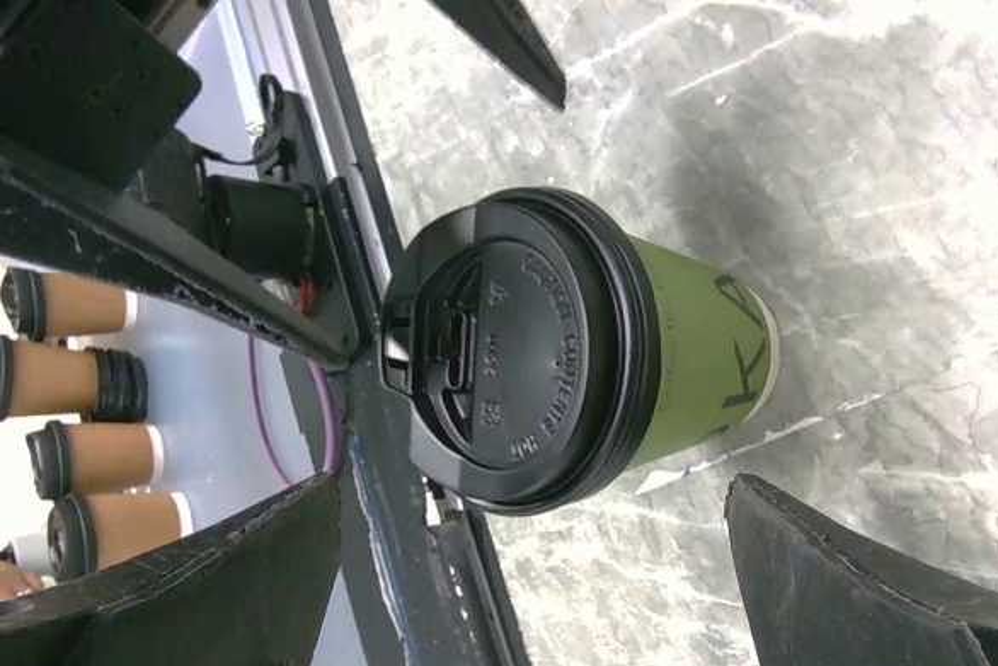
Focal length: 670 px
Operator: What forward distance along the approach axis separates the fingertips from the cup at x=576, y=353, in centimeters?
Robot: 2.8 centimeters.
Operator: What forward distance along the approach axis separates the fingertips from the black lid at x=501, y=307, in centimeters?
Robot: 4.7 centimeters.
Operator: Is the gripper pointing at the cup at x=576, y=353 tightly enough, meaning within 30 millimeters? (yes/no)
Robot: Yes.
